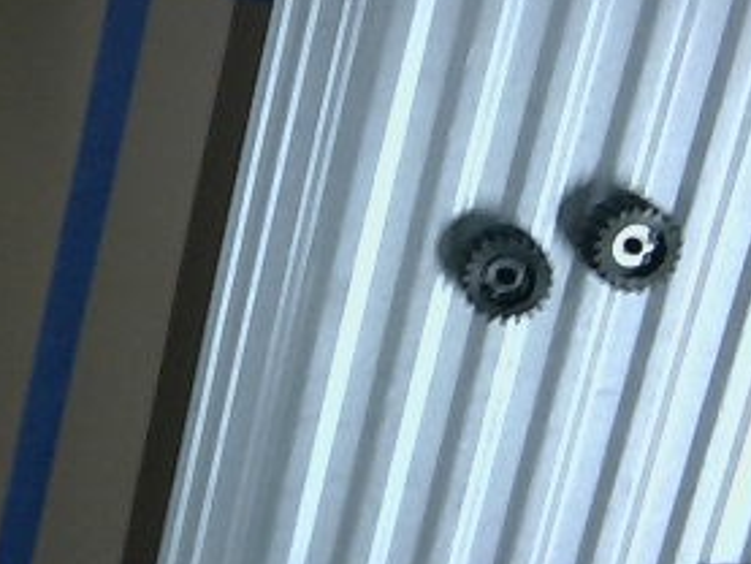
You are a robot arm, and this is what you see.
Q: To grasp the small dark bearing gear located at x=500, y=267, what opening width is needed?
A: 2.0 cm
Q: To grasp the small black bearing gear located at x=633, y=245, what opening width is needed?
A: 2.3 cm
Q: Tell me the distance from the camera to the small black bearing gear located at x=633, y=245.
A: 29.6 cm
